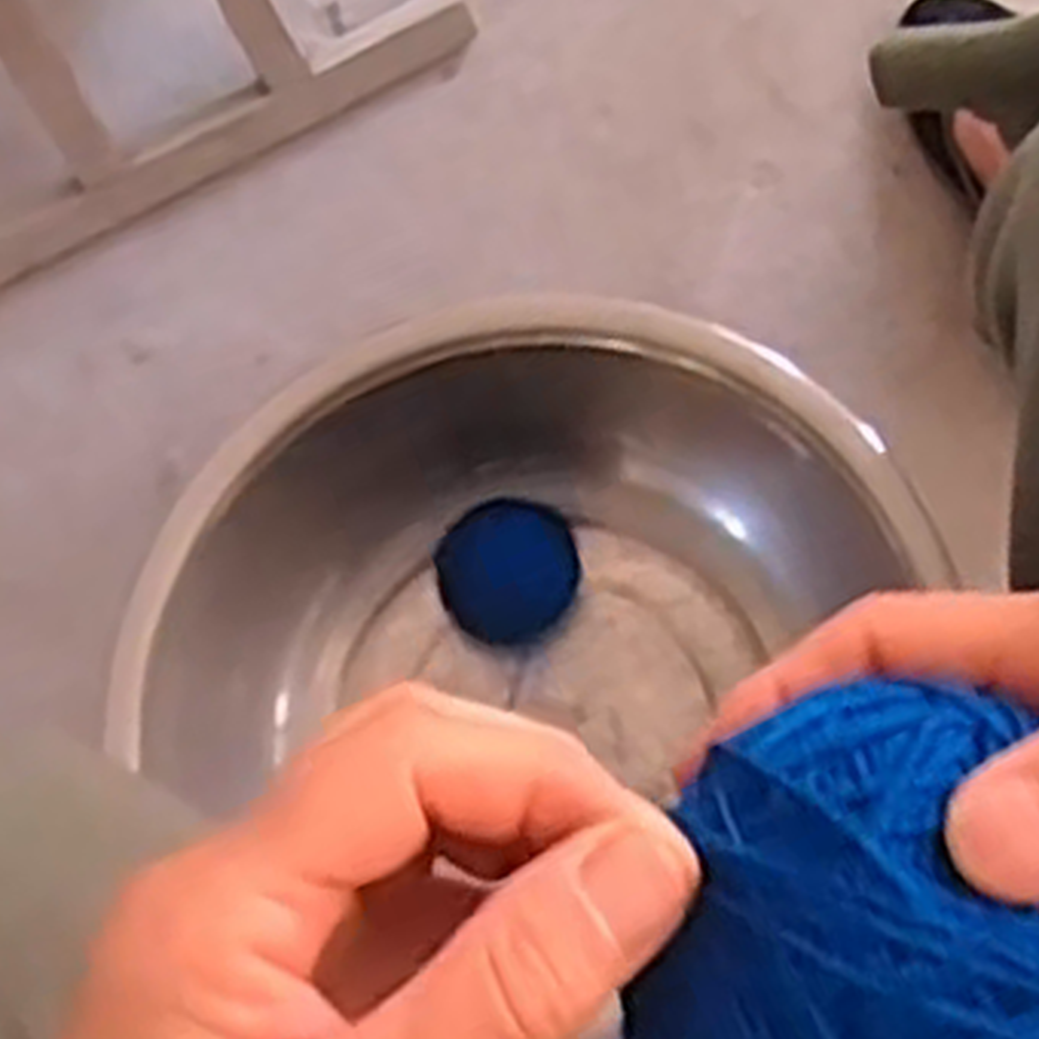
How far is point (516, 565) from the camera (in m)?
0.767
